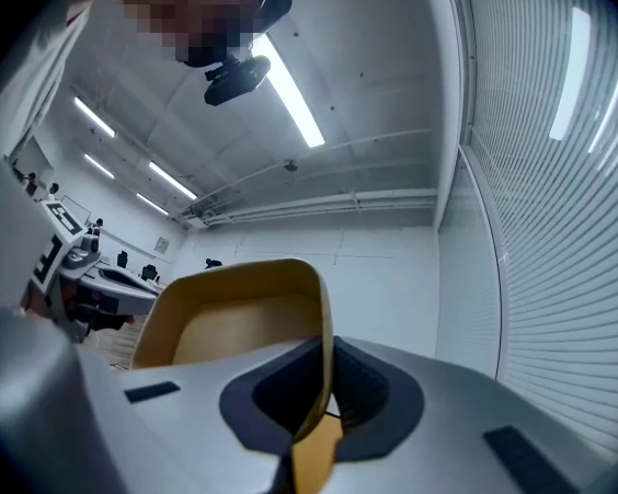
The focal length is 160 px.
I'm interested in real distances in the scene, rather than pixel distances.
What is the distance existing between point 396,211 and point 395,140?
1.04 meters

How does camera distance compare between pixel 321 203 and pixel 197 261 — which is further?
pixel 197 261

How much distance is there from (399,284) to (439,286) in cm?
47.3

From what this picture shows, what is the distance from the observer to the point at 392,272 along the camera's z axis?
1.86 metres

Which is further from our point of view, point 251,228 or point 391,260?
point 251,228

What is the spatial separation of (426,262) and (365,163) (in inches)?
61.80

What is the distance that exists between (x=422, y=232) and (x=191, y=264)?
6035 mm

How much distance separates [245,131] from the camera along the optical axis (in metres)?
2.53

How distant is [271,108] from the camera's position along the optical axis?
207.8 centimetres

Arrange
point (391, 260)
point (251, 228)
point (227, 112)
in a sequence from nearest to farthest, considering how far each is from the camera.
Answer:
point (391, 260), point (227, 112), point (251, 228)

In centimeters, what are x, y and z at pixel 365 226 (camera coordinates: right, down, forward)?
(84.9, -32.1, 240.6)

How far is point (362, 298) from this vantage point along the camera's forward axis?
6.244 feet

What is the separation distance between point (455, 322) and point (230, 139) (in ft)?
13.22

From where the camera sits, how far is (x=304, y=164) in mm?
2758

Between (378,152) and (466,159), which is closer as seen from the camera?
(466,159)

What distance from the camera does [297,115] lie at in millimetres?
1349

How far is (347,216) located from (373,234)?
0.59 meters

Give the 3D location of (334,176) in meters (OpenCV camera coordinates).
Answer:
(0.420, -1.188, 2.664)

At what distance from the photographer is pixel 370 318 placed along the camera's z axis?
1730mm

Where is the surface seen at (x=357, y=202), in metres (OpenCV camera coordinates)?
(0.628, -0.591, 2.065)

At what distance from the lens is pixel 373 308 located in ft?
5.82

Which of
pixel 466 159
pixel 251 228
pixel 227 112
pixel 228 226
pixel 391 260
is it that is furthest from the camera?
pixel 228 226

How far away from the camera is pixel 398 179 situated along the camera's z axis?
7.311 ft
